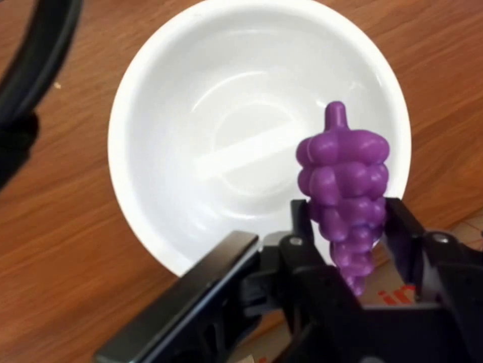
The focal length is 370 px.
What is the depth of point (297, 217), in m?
0.151
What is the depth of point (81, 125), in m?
0.298
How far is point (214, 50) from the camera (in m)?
0.270
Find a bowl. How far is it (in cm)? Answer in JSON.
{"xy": [165, 152], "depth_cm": 28.5}
